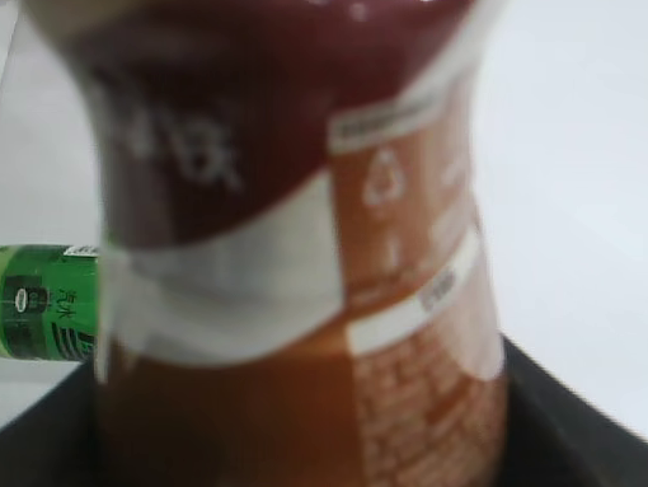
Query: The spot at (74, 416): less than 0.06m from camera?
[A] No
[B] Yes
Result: A
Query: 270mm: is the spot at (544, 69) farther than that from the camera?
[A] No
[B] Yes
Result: B
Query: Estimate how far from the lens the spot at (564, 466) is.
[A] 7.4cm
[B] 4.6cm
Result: A
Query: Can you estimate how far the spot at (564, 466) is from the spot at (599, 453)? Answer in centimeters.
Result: 0.5cm
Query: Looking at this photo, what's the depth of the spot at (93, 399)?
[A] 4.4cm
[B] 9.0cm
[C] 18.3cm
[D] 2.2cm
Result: B
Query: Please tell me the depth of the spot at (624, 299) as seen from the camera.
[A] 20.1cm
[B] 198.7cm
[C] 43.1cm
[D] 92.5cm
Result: C
